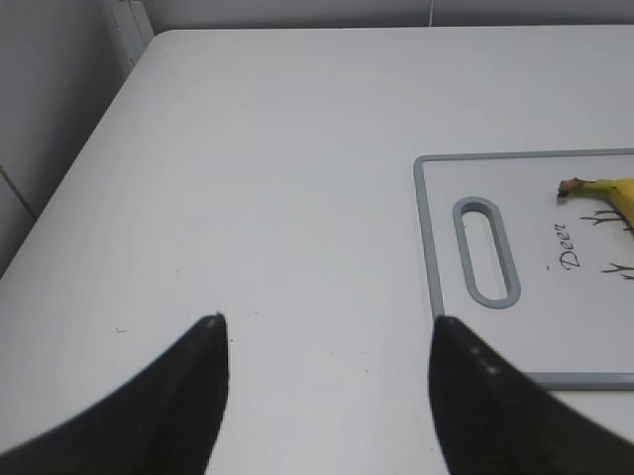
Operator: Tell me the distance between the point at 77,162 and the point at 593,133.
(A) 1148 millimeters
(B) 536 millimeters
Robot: (B) 536 millimeters
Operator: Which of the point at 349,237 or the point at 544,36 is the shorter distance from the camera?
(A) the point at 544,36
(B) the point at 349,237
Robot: (B) the point at 349,237
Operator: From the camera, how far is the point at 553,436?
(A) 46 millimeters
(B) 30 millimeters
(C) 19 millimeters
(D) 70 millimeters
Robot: (D) 70 millimeters
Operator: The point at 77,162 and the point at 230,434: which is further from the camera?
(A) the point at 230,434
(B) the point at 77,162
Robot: (B) the point at 77,162
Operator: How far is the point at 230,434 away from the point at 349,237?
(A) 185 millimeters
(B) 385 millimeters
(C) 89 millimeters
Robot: (A) 185 millimeters
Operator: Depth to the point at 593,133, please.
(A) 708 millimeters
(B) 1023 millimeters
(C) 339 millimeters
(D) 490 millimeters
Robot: (D) 490 millimeters
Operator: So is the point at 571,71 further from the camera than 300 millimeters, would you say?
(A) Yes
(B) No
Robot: (A) Yes
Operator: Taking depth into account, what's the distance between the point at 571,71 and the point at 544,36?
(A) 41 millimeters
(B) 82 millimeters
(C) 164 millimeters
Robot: (B) 82 millimeters
